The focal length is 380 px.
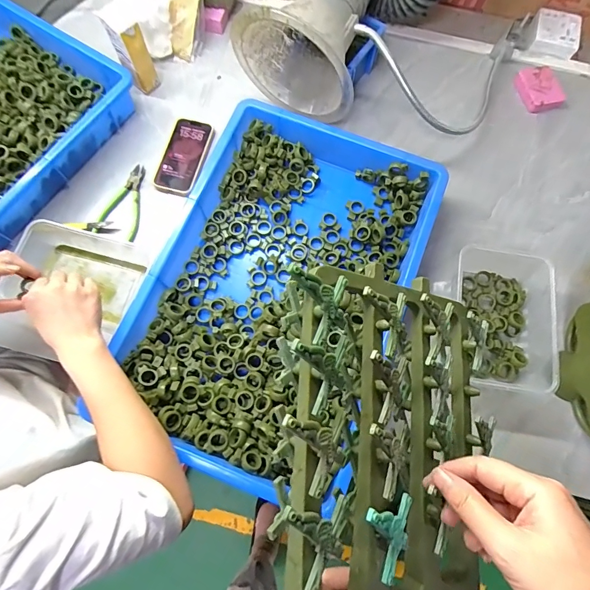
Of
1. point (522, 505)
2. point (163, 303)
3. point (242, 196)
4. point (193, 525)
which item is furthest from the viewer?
point (193, 525)

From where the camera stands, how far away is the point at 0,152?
0.612 meters

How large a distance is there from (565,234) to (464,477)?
1.942 ft

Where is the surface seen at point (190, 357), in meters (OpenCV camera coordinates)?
(-0.158, 0.095, 0.574)

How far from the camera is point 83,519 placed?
37.5 cm

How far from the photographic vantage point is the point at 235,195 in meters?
0.655

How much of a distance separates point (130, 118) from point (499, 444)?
859 millimetres

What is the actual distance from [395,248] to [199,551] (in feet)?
4.403

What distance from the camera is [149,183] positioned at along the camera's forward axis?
67.9cm

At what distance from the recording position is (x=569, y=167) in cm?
71.6

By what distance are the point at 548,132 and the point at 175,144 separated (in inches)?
28.07

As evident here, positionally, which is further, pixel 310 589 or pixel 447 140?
pixel 447 140

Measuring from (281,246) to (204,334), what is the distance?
193 millimetres

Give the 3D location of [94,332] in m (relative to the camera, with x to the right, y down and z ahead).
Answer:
(-0.258, 0.048, 0.491)

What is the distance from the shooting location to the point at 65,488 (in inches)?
15.28

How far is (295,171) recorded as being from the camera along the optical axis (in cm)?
67.1

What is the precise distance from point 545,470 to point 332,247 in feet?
1.573

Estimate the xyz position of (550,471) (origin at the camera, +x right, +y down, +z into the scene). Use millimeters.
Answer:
(391, 270, 580)

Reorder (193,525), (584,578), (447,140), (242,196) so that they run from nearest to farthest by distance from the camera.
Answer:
(584,578) < (242,196) < (447,140) < (193,525)

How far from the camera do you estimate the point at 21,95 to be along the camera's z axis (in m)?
0.639

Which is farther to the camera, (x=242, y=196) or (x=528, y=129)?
(x=528, y=129)

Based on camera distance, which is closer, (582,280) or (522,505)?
(522,505)

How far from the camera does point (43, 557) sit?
1.119 feet
